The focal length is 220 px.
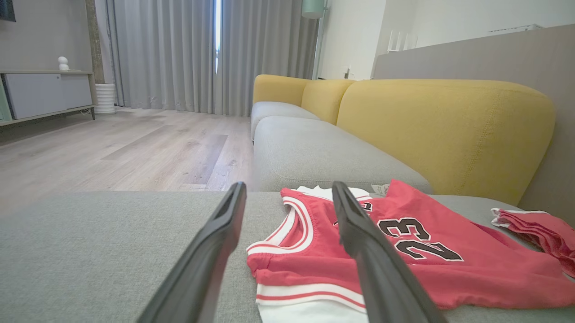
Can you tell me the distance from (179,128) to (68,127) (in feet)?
3.102

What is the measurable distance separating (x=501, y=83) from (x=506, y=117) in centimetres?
12.3

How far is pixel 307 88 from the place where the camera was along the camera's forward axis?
8.287 feet

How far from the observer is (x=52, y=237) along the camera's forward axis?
25.7 centimetres

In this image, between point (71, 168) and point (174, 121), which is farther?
point (174, 121)

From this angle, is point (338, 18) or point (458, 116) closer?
point (458, 116)

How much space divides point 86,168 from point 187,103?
2368mm

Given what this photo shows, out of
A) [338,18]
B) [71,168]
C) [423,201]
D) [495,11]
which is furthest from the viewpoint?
[338,18]

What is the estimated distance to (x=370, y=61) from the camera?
1786 mm

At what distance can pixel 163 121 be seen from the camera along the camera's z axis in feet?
8.329

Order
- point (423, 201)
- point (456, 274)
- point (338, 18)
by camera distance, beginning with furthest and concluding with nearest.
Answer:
point (338, 18) → point (423, 201) → point (456, 274)

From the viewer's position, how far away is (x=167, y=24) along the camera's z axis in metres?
2.916

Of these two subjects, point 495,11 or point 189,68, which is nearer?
point 495,11

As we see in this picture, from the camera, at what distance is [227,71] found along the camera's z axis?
10.703 ft

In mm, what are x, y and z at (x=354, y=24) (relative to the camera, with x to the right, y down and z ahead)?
(643, -1426, 2092)

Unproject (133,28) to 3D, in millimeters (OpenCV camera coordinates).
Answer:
(-2106, -1951, 2868)

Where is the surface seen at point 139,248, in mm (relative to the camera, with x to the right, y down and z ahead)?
(-176, 91, 255)

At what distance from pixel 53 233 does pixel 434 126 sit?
100.2 cm

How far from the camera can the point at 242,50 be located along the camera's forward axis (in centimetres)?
319.7

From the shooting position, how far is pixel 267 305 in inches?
7.86

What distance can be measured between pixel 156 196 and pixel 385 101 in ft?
3.570

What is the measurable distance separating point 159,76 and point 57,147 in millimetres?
2091

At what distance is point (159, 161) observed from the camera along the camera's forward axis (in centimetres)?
143.0
